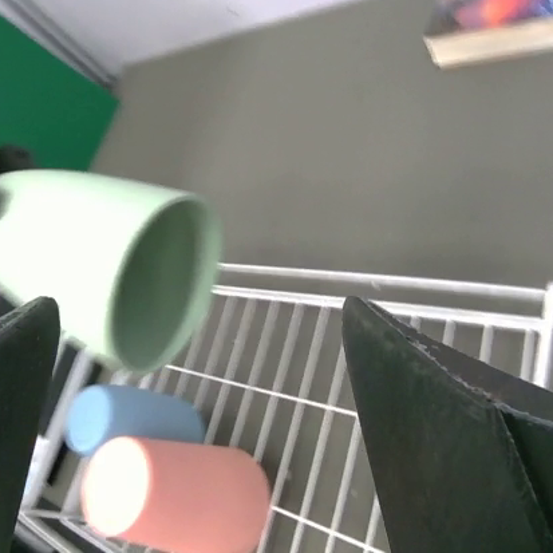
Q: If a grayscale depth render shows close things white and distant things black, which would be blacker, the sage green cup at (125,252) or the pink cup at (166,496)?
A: the pink cup
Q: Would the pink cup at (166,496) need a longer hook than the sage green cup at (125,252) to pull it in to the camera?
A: yes
